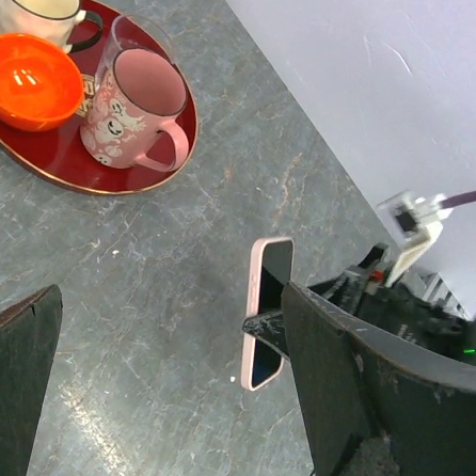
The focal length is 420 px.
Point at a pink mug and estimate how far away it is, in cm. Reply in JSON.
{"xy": [140, 99], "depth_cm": 42.0}
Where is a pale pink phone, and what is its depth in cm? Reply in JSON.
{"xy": [272, 253], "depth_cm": 40.5}
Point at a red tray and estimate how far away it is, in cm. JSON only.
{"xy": [54, 155], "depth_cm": 47.9}
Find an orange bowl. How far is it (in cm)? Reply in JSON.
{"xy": [31, 85], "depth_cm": 46.5}
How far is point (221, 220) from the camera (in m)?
0.58
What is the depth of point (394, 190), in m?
0.76
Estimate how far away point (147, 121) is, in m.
0.43
